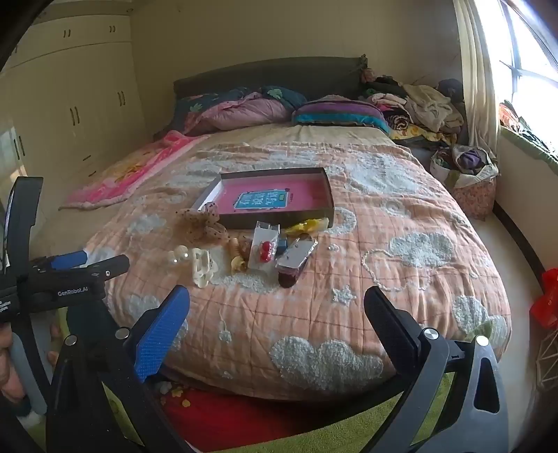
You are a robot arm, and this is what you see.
Which is nearer to us in this shot, the surface at (336,140) or the surface at (328,64)? Answer: surface at (336,140)
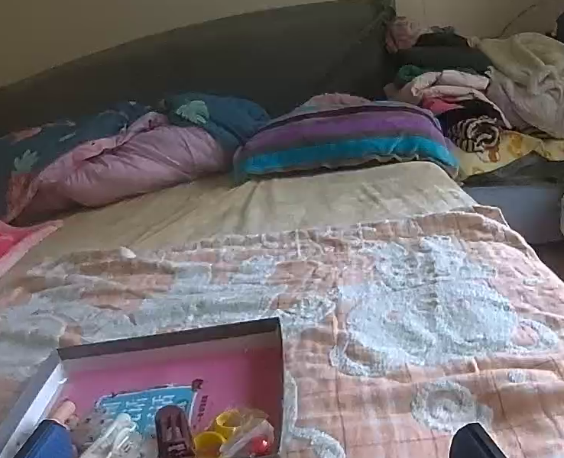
Which is nearer to us in this shot, the surface at (437,11) or the surface at (121,179)? Answer: surface at (121,179)
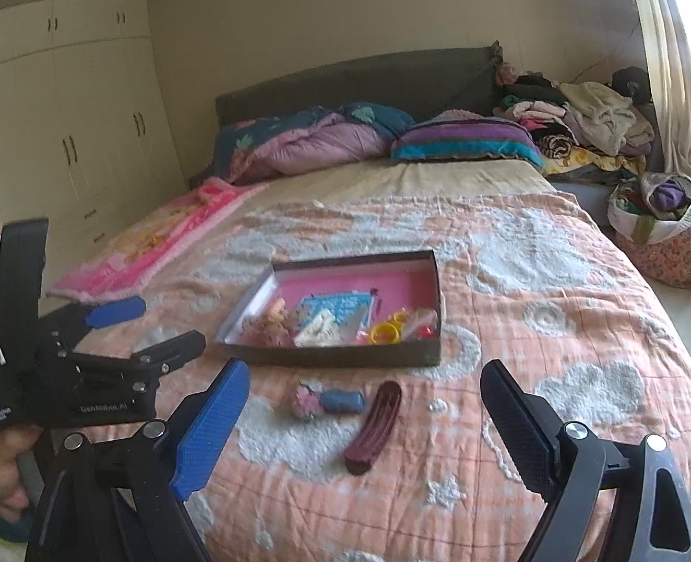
Which is nearer to us in this shot, the surface at (253,507) or the surface at (353,144)? Answer: surface at (253,507)
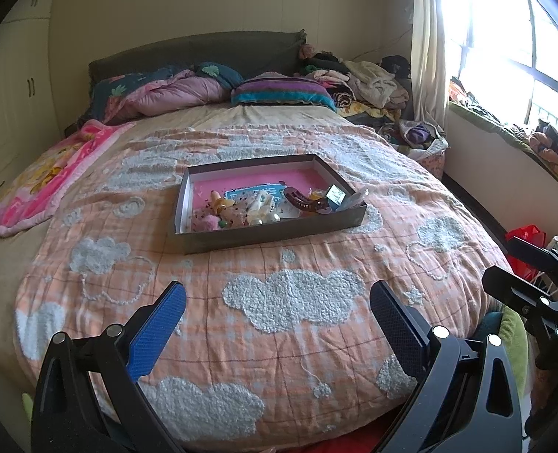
Which is nearer to us in this shot, the surface at (249,50) or the surface at (447,202)? Answer: surface at (447,202)
